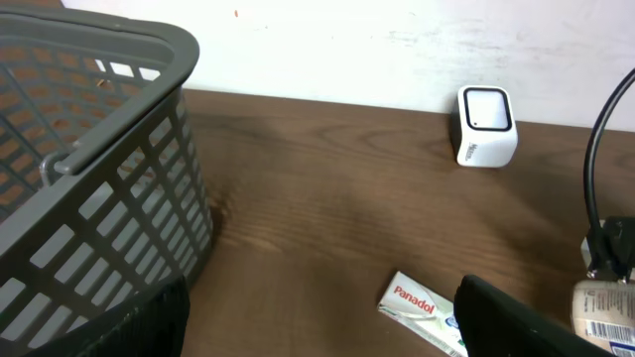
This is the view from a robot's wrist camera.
What's the straight distance from point 132,246 over to point 300,250, in cm?
Answer:
22.5 centimeters
What is the depth value of point 300,250, in cm?
Answer:
44.2 centimeters
how far behind point 487,322, depth-wise, is point 132,246, in cm?
Answer:
18.2 centimeters
Need the closer of point 370,182 and point 137,269 to the camera.
Answer:
point 137,269
depth of point 473,269
Report lengths in cm.
Answer:
42.3 centimeters
Please tell me the depth of point 354,227 as seen from the camera. Report lengths in cm.
Answer:
46.5 centimeters
How far from point 137,269 is point 473,269, in cm?
Answer:
39.2 centimeters
